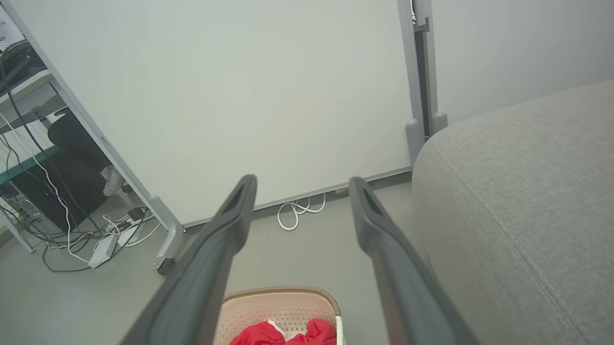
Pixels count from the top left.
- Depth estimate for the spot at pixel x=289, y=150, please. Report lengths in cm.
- 77.6 cm.
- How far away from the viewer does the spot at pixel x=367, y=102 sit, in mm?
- 685 mm.
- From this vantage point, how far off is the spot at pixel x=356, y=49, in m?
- 0.613 m.
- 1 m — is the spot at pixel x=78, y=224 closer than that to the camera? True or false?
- False.
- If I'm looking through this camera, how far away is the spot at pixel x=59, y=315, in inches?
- 34.4 in.
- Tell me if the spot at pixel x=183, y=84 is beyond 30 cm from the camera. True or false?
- True.
